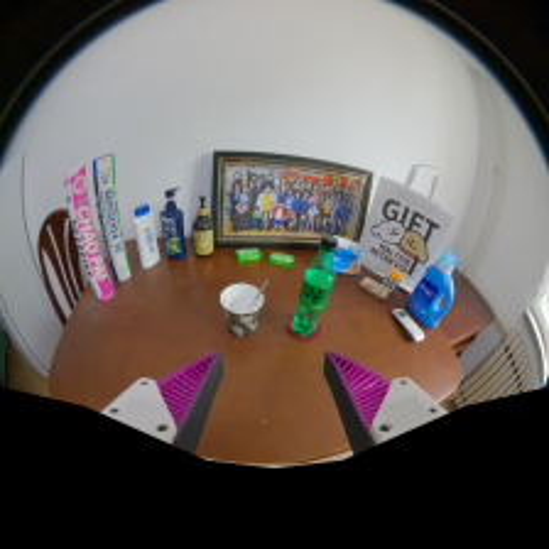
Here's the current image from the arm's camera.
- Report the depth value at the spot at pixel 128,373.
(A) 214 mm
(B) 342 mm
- (B)
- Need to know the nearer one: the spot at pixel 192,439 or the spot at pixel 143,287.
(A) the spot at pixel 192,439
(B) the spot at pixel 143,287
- (A)
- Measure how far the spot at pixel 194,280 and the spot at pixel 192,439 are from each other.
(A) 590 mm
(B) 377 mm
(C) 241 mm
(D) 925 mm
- (A)
